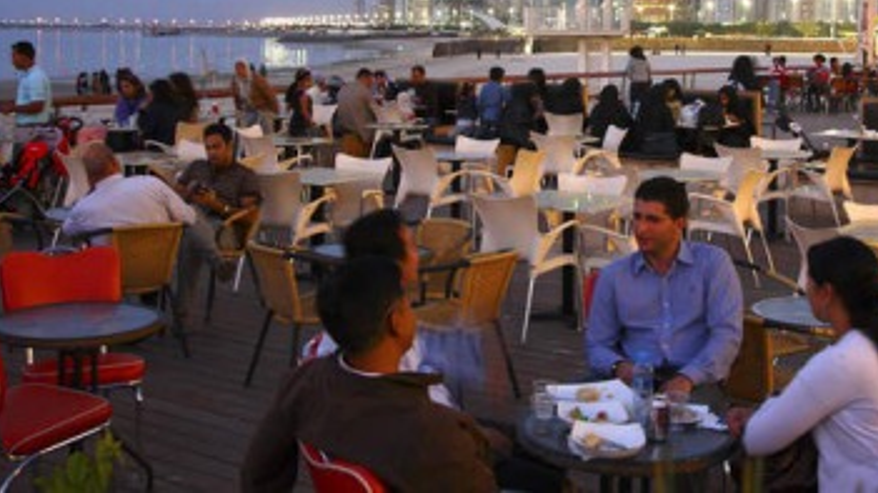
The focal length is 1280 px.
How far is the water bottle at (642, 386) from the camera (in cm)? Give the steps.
Edge pixels: (641, 360), (641, 418)
Real size ≈ 16.1 cm
Size in the image = 418 − 360 = 58 px
Distance = focal length × real size ÷ size in the image = 1280 × 16.1 ÷ 58 = 355.3 cm
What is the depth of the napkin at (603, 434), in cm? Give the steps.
Edge pixels: (569, 434), (646, 437)
Real size ≈ 18.7 cm
Size in the image = √((646 − 569)² + (437 − 434)²) = 77 px
Distance = focal length × real size ÷ size in the image = 1280 × 18.7 ÷ 77 = 310.9 cm
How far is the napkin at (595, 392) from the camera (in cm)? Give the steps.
Edge pixels: (545, 392), (634, 391)
Real size ≈ 23.9 cm
Size in the image = √((634 − 545)² + (392 − 391)²) = 89 px
Distance = focal length × real size ÷ size in the image = 1280 × 23.9 ÷ 89 = 343.7 cm
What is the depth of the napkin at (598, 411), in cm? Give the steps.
Edge pixels: (557, 411), (628, 411)
Real size ≈ 18.4 cm
Size in the image = 628 − 557 = 71 px
Distance = focal length × real size ÷ size in the image = 1280 × 18.4 ÷ 71 = 331.7 cm
